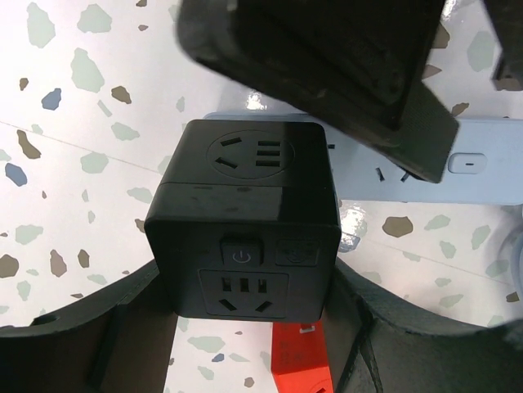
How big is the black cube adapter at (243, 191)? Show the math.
Real size ≈ 7.9 cm
Edge pixels: (239, 319), (246, 121)
Size in pixels = √((246 - 239)² + (319 - 121)²) = 198 px
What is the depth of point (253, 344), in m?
0.234
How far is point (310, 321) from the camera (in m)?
0.127
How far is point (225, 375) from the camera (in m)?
0.244
